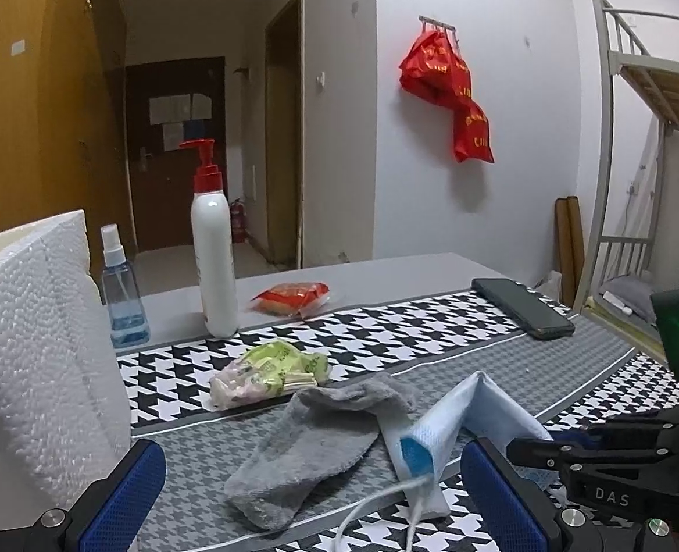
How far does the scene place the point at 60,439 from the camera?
0.087 m

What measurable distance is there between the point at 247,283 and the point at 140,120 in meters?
3.574

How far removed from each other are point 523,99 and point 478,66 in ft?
1.225

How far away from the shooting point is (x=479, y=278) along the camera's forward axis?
1.687 ft

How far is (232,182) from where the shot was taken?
3687 millimetres

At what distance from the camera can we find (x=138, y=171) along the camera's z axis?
3.198 m

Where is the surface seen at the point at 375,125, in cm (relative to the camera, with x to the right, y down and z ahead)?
(14.8, -60.5, 134.3)

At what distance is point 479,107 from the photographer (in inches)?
55.78

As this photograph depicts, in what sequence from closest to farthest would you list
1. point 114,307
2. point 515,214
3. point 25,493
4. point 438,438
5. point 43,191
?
point 25,493
point 438,438
point 114,307
point 43,191
point 515,214

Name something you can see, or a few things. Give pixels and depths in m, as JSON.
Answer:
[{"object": "white pump bottle", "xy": [214, 258], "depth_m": 0.322}, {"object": "green snack packet", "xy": [272, 374], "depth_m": 0.257}, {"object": "red packet", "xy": [292, 299], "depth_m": 0.398}, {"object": "grey sock", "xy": [310, 450], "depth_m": 0.209}, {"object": "blue spray bottle", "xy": [121, 293], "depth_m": 0.317}]

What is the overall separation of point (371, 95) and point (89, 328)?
1.421 m

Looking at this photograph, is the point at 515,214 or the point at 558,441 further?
the point at 515,214

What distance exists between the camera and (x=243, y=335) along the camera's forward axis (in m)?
0.359

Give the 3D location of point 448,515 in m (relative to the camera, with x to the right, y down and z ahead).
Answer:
(0.067, 0.135, 0.166)

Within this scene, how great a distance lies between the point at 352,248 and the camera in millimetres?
1655

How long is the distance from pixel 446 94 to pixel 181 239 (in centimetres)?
318.3

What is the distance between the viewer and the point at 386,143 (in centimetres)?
136.4
